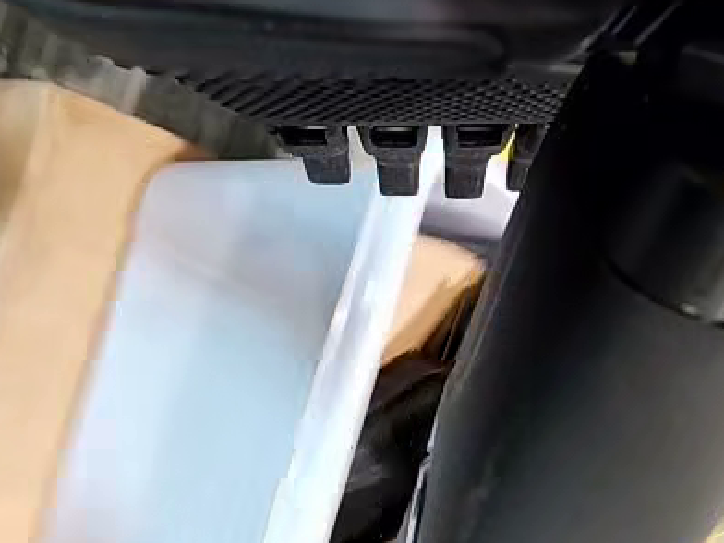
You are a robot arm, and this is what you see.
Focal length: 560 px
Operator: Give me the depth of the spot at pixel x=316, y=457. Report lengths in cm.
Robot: 38.1
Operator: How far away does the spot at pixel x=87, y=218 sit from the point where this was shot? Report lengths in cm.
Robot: 51.5
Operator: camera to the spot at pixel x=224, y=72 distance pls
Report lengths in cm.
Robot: 8.2
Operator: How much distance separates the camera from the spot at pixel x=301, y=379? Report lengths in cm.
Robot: 40.4
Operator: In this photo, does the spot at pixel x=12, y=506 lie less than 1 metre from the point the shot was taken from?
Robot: Yes
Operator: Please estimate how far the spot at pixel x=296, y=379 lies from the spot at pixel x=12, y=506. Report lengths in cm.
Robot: 29.7
